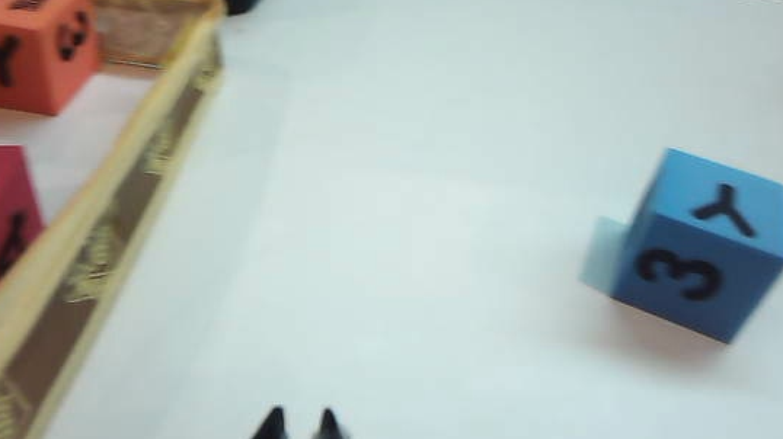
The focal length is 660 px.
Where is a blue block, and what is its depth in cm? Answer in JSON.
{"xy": [708, 242], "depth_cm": 25.0}
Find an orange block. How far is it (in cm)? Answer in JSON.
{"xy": [35, 19], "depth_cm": 31.6}
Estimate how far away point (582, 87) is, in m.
0.429
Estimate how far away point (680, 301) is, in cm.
26.9
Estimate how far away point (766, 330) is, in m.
0.280
